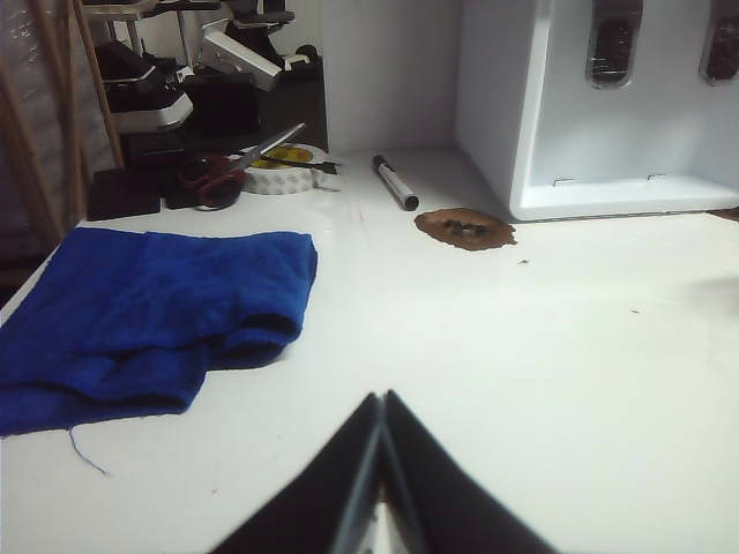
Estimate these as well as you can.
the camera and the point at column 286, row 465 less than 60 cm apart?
yes
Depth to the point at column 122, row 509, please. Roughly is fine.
28 cm
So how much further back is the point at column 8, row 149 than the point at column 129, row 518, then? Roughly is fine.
120 cm
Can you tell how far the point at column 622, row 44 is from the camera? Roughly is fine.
45 cm
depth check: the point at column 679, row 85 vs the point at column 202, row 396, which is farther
the point at column 679, row 85
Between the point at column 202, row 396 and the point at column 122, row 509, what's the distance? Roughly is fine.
8 cm
